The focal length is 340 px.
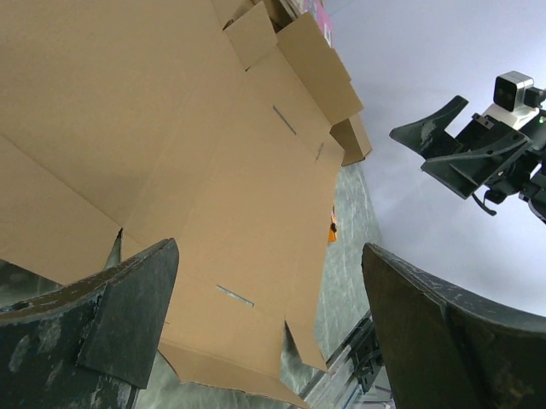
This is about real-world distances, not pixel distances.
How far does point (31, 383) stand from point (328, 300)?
19.12 inches

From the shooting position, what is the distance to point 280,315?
407mm

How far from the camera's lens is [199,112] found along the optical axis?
0.33 m

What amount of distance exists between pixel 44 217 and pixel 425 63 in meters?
0.84

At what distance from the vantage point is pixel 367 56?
0.85 meters

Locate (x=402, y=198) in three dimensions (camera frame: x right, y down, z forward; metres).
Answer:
(0.326, -0.020, 0.836)

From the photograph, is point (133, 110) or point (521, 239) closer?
point (133, 110)

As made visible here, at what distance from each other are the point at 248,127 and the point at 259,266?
168 millimetres

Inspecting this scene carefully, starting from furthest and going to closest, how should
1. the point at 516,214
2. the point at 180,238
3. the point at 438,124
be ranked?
1. the point at 516,214
2. the point at 438,124
3. the point at 180,238

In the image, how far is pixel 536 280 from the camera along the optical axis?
2.316 feet

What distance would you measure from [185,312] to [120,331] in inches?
8.33

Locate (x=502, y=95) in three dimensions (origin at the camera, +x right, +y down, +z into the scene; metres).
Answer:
(0.315, -0.152, 0.450)

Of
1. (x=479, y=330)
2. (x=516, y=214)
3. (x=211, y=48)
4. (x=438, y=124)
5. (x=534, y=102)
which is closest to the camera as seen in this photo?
(x=479, y=330)

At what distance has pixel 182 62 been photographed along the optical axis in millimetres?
312

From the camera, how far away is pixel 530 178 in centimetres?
46.9

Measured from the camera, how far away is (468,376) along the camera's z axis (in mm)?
72

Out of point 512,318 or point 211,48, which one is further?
point 211,48

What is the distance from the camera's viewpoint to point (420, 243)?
32.46 inches

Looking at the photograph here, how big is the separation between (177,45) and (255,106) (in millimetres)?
138

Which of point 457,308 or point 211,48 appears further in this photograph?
point 211,48

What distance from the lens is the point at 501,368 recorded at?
63mm

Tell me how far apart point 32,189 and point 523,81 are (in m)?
0.54

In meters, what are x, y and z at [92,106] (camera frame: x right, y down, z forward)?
(-0.122, -0.068, 0.225)
